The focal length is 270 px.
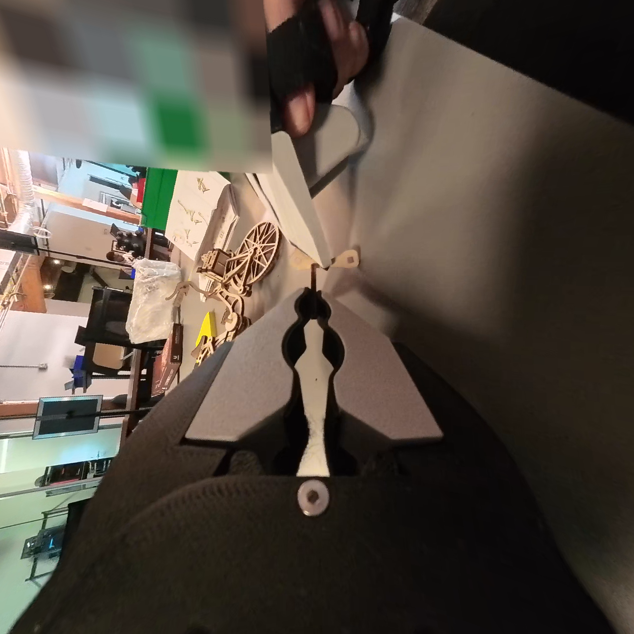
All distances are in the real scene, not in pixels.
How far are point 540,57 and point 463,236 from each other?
0.060 metres

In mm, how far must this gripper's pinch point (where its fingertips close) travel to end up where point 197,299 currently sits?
401

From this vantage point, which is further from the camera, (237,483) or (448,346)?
(448,346)

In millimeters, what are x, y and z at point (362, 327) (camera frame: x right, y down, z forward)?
(17, 4, 103)

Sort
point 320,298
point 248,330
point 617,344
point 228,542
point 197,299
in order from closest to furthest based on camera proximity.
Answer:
point 228,542
point 617,344
point 248,330
point 320,298
point 197,299

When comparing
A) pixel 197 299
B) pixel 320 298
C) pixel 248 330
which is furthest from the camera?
pixel 197 299

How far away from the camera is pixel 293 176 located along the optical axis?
12.2 centimetres

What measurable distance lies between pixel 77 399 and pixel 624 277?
94.90 inches

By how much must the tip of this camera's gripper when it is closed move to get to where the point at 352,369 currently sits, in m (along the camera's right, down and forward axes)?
(0.011, 0.032, -0.068)

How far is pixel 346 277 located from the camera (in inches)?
6.19

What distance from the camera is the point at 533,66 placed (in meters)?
0.091

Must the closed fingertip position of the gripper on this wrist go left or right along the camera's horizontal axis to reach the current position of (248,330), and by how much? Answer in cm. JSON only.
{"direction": "left", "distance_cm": 2.6}

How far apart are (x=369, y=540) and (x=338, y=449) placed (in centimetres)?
10.4

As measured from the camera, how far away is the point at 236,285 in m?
0.256

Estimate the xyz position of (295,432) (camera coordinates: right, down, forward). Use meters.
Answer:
(-0.006, 0.031, 0.072)

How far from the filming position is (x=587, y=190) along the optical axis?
7.6cm

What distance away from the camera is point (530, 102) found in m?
0.090

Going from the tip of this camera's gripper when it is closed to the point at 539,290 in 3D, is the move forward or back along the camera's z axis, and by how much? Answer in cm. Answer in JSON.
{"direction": "back", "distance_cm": 7.0}

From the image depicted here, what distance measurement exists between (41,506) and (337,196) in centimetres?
690.4

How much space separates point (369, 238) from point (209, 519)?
13.5 cm

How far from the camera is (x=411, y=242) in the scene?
123 mm

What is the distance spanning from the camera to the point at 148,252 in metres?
3.003

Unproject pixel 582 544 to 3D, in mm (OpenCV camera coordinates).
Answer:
(68, 58, 68)

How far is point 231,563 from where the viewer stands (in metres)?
0.042

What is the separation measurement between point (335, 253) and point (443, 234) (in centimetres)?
7.2

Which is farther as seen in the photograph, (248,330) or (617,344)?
(248,330)

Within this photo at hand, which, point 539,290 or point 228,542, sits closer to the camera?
point 228,542
